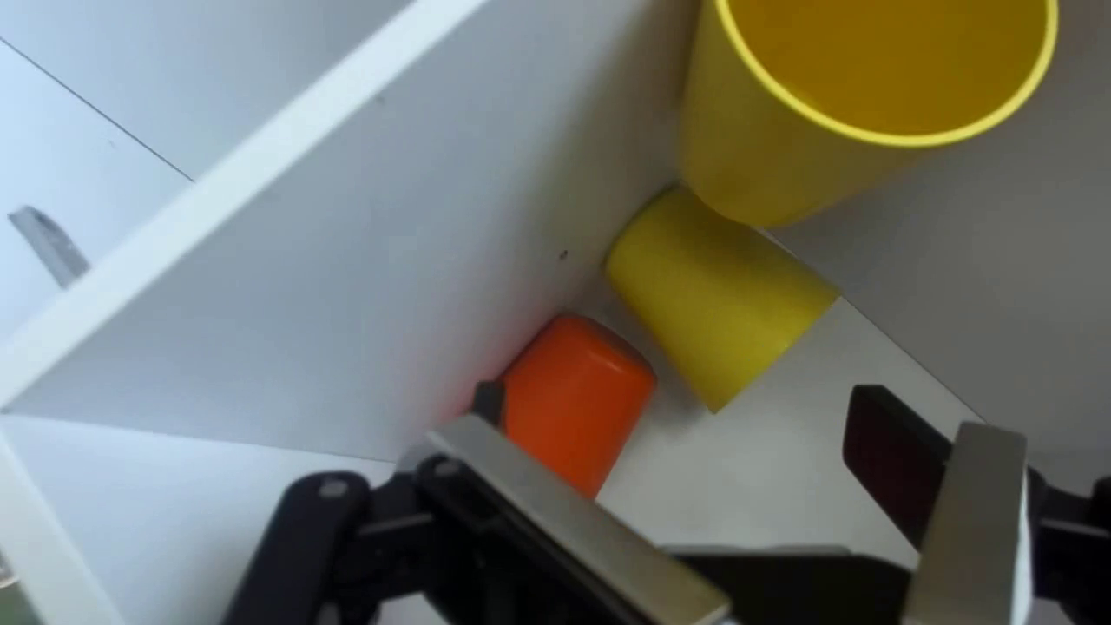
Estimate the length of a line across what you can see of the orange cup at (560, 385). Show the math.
True span ≈ 6.0 cm
Edges: (520, 355), (628, 436)
Apparent span = sqrt((628 - 520)^2 + (436 - 355)^2) = 135 px
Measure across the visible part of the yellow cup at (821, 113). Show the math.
True span ≈ 8.2 cm
Edges: (683, 113), (1011, 113)
Apparent span = 1011 - 683 = 328 px
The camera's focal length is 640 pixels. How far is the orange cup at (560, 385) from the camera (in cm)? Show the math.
Distance = focal length * true span / apparent span = 640 * 6.0 / 135 = 28.4 cm
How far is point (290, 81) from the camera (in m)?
0.406
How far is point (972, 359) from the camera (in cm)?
29.6
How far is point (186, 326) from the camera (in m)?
0.117
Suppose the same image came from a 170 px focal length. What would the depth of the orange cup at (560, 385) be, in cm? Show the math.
Distance = focal length * true span / apparent span = 170 * 6.0 / 135 = 7.6 cm
